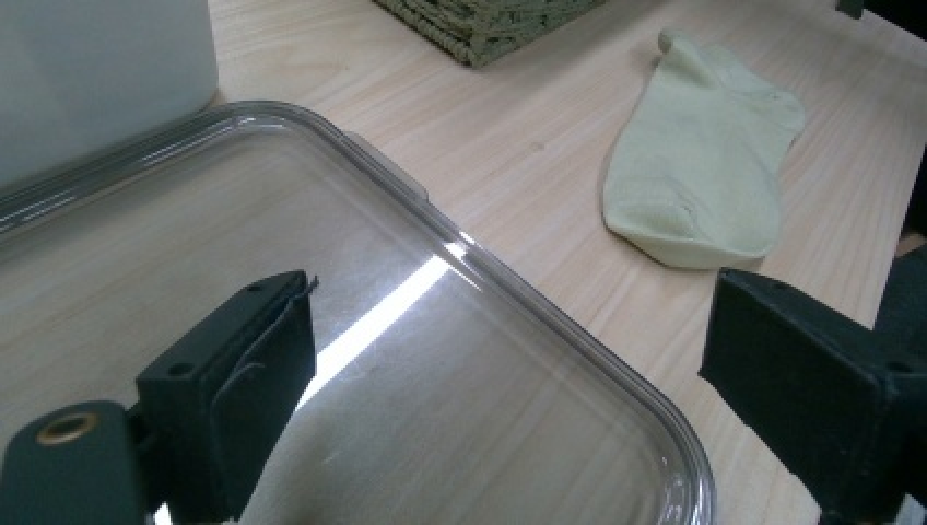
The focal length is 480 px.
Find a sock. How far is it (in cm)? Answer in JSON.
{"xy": [689, 191], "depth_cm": 21.1}
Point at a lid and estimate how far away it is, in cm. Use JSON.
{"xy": [475, 421], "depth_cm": 13.3}
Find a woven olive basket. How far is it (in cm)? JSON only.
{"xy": [482, 27], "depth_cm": 20.8}
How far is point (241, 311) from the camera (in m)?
0.08
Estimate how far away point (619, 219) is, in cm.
18.9
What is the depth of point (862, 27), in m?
0.37
